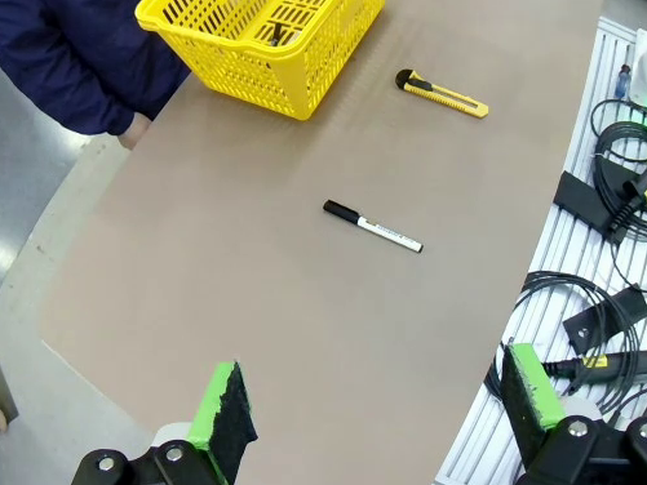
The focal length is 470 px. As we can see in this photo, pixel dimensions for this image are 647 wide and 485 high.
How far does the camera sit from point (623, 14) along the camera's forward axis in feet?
5.672

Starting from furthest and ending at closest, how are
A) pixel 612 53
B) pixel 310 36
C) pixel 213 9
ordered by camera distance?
pixel 612 53 > pixel 213 9 > pixel 310 36

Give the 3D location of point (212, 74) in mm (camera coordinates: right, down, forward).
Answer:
(-160, -238, 624)

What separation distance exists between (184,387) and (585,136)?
782 mm

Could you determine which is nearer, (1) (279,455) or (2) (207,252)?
(1) (279,455)

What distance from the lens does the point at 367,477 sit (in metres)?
0.488

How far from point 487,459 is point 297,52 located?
598 millimetres

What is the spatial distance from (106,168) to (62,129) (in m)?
0.429

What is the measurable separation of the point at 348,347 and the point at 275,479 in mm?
182

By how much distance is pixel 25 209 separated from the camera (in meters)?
1.782

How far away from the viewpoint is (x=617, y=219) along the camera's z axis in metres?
0.661

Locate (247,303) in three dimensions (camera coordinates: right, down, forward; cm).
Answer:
(-9.6, 7.7, 57.9)

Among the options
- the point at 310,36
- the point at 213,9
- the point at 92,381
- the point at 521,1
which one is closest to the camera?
the point at 310,36

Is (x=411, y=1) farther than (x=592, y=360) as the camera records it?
Yes

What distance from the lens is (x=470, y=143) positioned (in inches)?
24.14

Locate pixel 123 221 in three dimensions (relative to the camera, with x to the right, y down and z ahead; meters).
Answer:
(-0.295, -0.029, 0.646)

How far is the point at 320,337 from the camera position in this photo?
0.553 m

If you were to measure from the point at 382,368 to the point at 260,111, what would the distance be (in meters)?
0.407

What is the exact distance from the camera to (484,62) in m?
0.659

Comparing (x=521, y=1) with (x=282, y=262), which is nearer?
(x=282, y=262)

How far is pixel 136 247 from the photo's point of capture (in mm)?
629

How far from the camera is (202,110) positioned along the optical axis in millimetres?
693

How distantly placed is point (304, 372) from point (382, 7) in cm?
59.6
